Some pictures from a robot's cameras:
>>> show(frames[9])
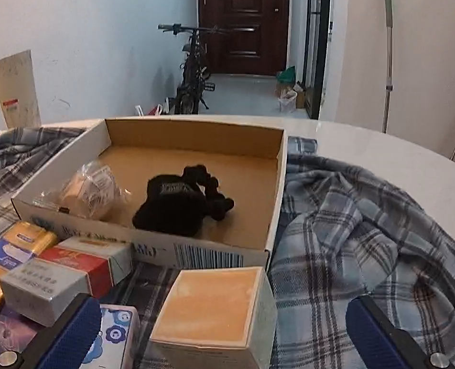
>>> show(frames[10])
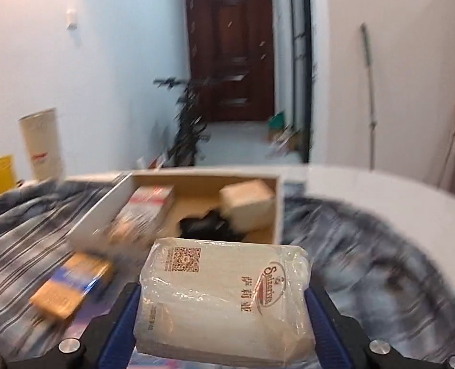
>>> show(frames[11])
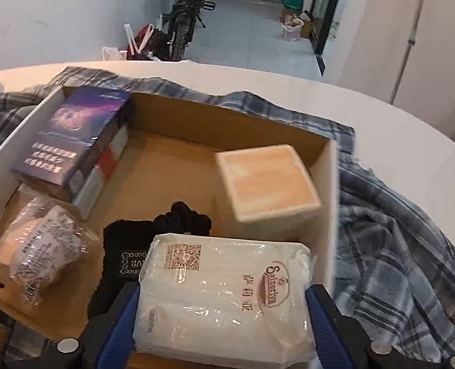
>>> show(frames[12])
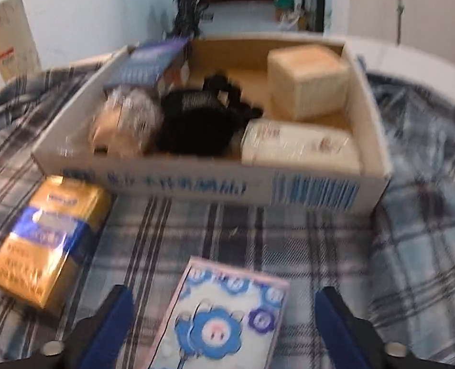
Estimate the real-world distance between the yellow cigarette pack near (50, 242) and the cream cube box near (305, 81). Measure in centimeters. 20.5 cm
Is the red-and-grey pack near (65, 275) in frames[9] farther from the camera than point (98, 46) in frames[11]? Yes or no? No
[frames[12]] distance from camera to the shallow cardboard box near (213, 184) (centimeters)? 17.2 cm
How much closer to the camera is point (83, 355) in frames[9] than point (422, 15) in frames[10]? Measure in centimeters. 111.5 cm
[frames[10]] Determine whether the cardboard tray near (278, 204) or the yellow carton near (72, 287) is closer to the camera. The yellow carton
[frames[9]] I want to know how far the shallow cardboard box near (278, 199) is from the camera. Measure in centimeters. 22.3 cm
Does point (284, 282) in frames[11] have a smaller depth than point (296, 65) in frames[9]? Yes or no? Yes
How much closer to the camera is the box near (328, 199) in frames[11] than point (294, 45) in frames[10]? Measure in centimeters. 259.0 cm
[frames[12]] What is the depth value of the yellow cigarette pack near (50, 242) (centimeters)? 14.7 cm
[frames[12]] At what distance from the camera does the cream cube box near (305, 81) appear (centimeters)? 20.8 cm
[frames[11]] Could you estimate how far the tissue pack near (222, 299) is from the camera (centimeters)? 10.5 cm
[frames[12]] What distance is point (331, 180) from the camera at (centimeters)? 15.2 cm
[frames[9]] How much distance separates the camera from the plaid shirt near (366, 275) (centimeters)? 19.2 cm
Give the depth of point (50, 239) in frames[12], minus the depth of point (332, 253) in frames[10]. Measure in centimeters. -15.3 cm
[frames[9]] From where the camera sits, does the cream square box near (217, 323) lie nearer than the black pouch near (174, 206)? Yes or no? Yes
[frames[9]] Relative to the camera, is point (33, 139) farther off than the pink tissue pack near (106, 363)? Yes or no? Yes
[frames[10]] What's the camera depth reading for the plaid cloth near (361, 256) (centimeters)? 29.1 cm
